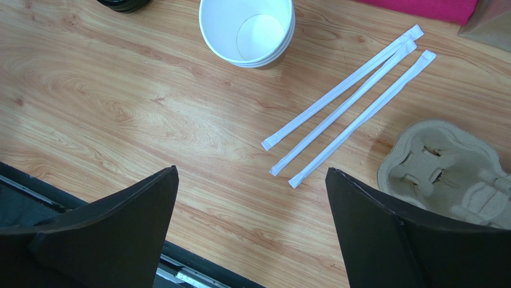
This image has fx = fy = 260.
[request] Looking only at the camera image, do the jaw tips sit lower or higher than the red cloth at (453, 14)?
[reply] Lower.
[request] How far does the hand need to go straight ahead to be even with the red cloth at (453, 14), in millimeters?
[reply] 215 mm.
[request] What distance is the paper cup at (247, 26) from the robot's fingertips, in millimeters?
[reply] 228 mm.
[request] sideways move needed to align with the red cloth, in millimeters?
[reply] 228 mm to the right.
